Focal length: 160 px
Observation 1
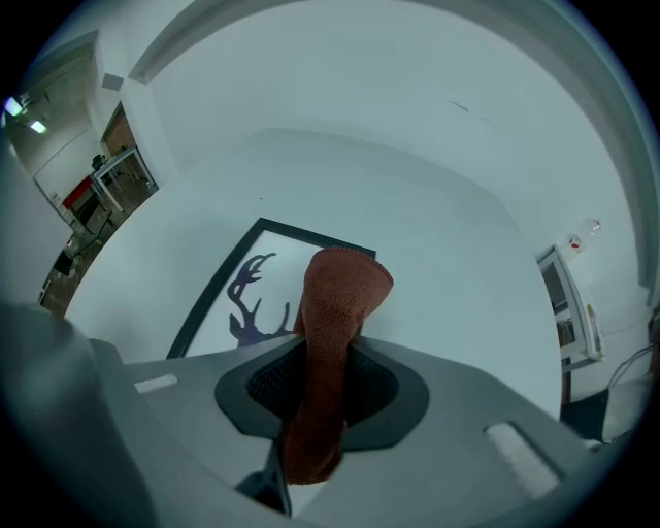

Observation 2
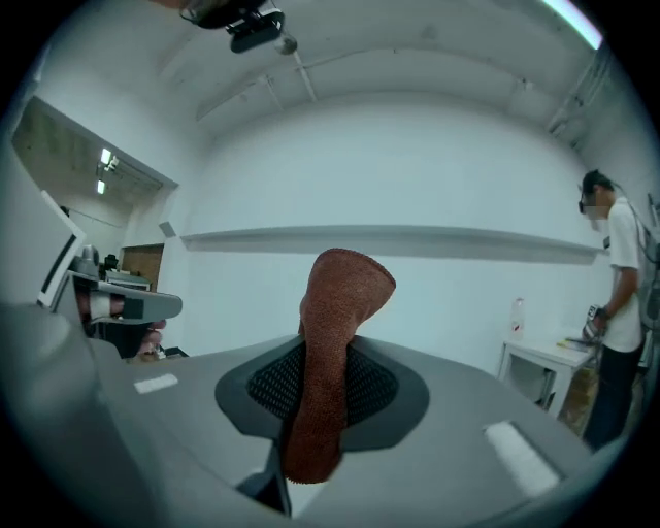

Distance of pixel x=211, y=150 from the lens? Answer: around 1585 mm
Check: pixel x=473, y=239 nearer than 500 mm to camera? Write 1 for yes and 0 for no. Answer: 0
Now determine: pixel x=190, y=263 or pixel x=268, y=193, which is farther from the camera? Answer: pixel x=190, y=263
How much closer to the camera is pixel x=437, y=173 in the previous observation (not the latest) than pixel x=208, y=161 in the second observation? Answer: 1123 mm
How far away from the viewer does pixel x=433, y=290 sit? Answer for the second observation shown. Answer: around 837 mm
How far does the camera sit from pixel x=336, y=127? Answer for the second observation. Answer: around 1079 mm
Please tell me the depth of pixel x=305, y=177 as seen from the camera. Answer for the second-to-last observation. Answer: around 276 mm
